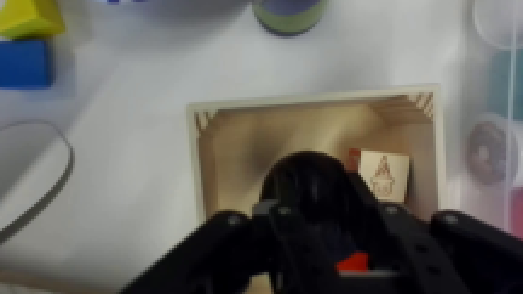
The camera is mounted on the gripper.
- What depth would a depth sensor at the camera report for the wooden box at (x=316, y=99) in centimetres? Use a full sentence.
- The distance between the lens and the wooden box at (x=316, y=99) is 18.0 cm.
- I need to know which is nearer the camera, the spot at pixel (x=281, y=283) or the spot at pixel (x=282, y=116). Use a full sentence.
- Checking the spot at pixel (x=281, y=283) against the spot at pixel (x=282, y=116), the one with less depth is the spot at pixel (x=281, y=283).
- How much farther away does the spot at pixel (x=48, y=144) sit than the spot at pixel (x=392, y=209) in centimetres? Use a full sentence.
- From the camera, the spot at pixel (x=48, y=144) is more distant than the spot at pixel (x=392, y=209) by 10.9 cm.
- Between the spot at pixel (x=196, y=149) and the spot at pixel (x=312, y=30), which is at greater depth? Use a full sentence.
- Of the spot at pixel (x=196, y=149) and the spot at pixel (x=312, y=30), the one with the larger depth is the spot at pixel (x=312, y=30).
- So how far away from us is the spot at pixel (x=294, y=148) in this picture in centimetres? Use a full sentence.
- The z-distance from the camera to the spot at pixel (x=294, y=148) is 24.1 cm.
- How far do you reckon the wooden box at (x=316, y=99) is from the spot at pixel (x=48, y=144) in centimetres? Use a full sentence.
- Taking depth into account, the wooden box at (x=316, y=99) and the spot at pixel (x=48, y=144) are 18.6 cm apart.
